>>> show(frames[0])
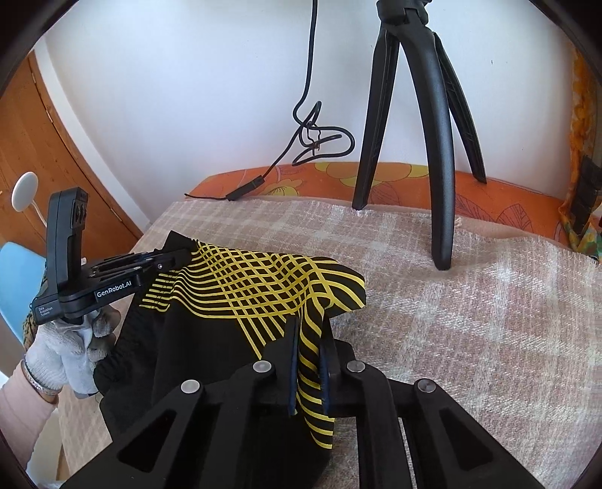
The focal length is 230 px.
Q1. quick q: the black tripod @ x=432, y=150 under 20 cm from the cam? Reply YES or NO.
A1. YES

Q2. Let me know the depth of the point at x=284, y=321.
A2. 14.7 cm

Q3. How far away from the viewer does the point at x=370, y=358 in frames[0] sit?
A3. 11.5 cm

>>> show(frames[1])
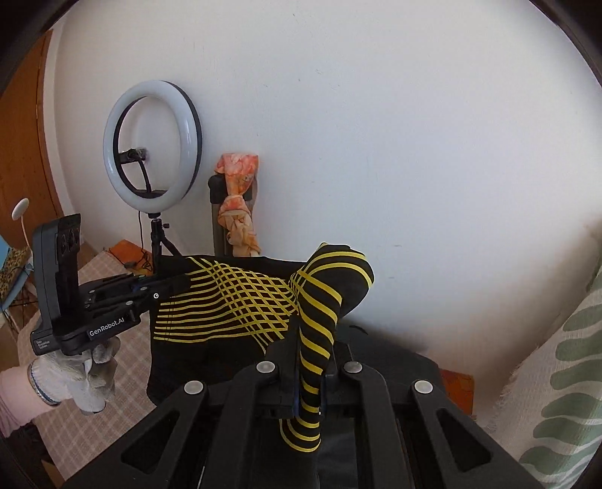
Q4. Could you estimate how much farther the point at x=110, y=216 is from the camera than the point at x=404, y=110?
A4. 49.1 cm

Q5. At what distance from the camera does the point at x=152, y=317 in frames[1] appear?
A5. 20.5 cm

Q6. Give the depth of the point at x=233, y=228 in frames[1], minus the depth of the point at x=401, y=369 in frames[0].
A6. 20.2 cm

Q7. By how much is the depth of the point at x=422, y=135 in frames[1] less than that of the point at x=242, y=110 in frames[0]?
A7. 8.5 cm

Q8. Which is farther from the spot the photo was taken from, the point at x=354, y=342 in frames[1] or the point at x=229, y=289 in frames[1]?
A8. the point at x=354, y=342 in frames[1]

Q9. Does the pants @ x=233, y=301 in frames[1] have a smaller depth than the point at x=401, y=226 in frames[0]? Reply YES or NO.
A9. NO

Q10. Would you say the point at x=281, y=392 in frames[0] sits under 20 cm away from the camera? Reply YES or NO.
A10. YES

